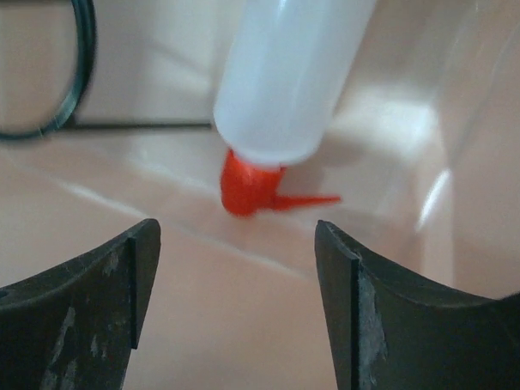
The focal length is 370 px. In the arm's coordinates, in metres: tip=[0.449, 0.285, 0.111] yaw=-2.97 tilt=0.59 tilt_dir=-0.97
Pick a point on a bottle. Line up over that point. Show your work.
Bottle: pixel (253, 123)
Where the gripper would land: (271, 179)
Error right in the image ~ -0.005 m
Error up in the image ~ 0.033 m
Image right, in the arm's axes = (cos(yaw), sin(yaw)) = (cos(-2.97), sin(-2.97)) = (-0.985, -0.171)
Image up, in the arm's axes = (-sin(yaw), cos(yaw)) = (0.171, -0.985)
Move = error right * image right + error up * image up = -0.005 * (-0.985, -0.171) + 0.033 * (0.171, -0.985) = (0.011, -0.032) m
Target = tip + move = (0.449, 0.285) + (0.011, -0.032) = (0.460, 0.253) m
Distance to move = sqrt(0.011**2 + (-0.032)**2) = 0.034 m
Lined up before moving (within 0.02 m)? 0.034 >= 0.02, so no
